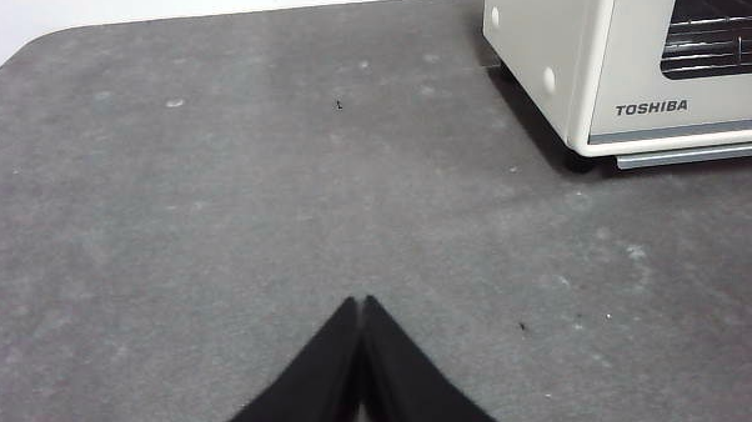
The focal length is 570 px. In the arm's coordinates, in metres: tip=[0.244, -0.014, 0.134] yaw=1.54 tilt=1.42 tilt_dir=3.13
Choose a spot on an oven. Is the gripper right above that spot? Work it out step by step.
Oven: at (621, 14)
Where the gripper would land: below the picture
Error right in the picture ≈ 0.131 m
Error up in the picture ≈ 0.200 m
Picture right, in the arm's axes = (cos(yaw), sin(yaw)) = (cos(1.54), sin(1.54)) = (0.031, 1.000)
Picture up, in the arm's axes = (-sin(yaw), cos(yaw)) = (-1.000, 0.031)
Move = error right · picture right + error up · picture up = 0.131 · (0.031, 1.000) + 0.200 · (-1.000, 0.031) = (-0.196, 0.137) m
Target = tip + move = (0.244, -0.014) + (-0.196, 0.137) = (0.048, 0.123) m
Length of the move = √((-0.196)² + 0.137²) = 0.239 m
Lined up (within 0.02 m)? 0.239 ≥ 0.02, so no
